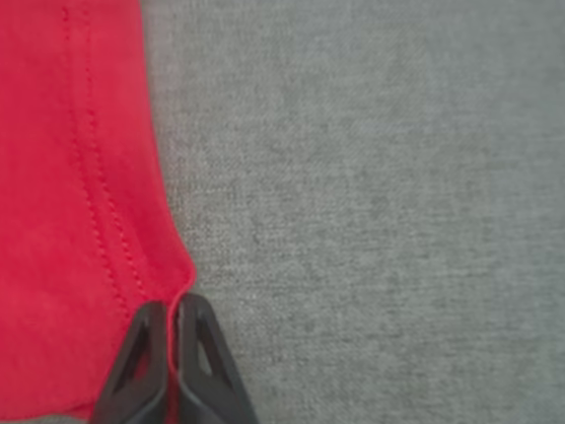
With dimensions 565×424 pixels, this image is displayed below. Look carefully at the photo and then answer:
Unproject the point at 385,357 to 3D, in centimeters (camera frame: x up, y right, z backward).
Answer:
(-2.8, 1.9, -10.1)

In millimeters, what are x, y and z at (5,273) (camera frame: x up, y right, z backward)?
(-12, -57, -95)

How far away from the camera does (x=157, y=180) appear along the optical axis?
104mm

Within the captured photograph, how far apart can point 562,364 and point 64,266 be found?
0.10 meters

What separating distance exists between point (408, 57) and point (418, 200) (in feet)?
0.10

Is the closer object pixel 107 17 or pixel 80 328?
pixel 80 328

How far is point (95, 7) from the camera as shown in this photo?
11.5 cm

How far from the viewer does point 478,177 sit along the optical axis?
0.11 m

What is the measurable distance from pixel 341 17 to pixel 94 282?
79mm

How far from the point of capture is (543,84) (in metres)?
0.12

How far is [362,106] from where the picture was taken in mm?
113

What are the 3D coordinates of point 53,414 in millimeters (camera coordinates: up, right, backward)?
(-41, -45, -90)

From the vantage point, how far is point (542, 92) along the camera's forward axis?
120 millimetres

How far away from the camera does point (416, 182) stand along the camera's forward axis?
0.11m

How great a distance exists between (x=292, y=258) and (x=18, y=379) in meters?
0.06

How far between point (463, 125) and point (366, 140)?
20 mm

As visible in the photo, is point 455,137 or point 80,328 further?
point 455,137

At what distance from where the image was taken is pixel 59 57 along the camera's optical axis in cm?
11.0

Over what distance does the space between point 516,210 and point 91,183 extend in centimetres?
8.6

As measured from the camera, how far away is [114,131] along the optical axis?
10.6 cm
